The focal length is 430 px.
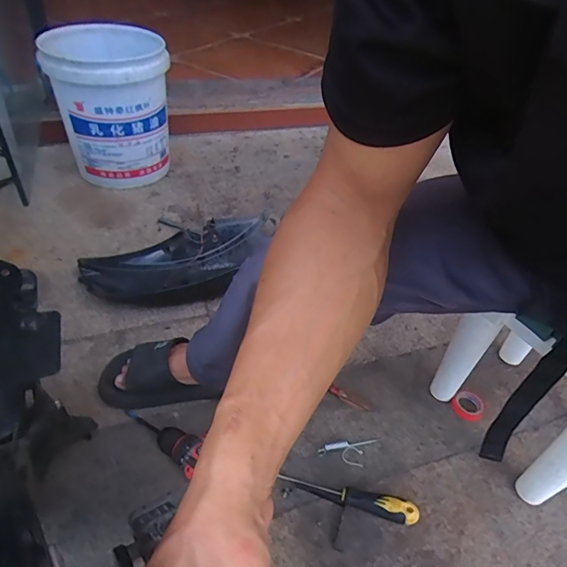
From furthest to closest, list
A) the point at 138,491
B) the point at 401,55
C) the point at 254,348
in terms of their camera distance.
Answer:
the point at 138,491
the point at 254,348
the point at 401,55

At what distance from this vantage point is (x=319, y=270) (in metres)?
0.284

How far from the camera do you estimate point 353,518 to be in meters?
0.619

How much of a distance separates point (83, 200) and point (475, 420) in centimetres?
98.8

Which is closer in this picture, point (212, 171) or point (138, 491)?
point (138, 491)

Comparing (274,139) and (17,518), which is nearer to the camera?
(17,518)

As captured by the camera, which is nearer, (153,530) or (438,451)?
(153,530)

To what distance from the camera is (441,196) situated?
403 mm

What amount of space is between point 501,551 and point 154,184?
1.079 metres

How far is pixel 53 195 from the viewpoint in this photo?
102.2 cm

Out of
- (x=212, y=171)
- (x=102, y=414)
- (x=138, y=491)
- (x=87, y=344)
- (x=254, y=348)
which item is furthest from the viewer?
(x=212, y=171)

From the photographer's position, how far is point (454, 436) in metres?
0.722

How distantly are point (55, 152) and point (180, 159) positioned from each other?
1.141ft

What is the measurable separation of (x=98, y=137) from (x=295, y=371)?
38.30 inches

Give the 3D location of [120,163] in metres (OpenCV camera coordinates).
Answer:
(-0.414, -0.306, 1.092)

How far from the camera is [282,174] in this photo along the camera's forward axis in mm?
1289

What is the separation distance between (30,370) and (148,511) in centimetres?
20.0

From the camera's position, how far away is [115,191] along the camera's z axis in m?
1.132

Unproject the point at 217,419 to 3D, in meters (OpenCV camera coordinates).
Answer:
(-0.038, 0.079, 0.249)

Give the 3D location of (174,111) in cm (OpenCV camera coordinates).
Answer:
(-33.0, -51.9, 129.9)

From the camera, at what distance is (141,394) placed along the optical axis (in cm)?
69.7

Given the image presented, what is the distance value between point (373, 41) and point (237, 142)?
4.037 feet

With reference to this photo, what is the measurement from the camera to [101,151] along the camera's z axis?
1.056m
